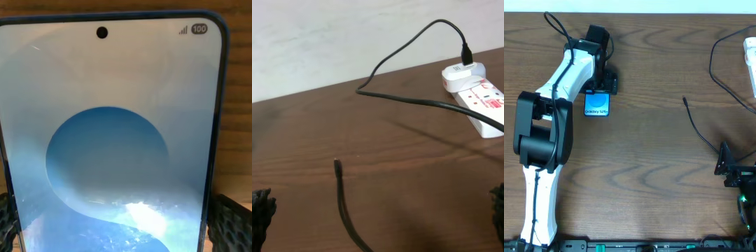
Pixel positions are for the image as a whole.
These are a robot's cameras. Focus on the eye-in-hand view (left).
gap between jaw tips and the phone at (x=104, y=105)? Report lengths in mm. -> 46 mm
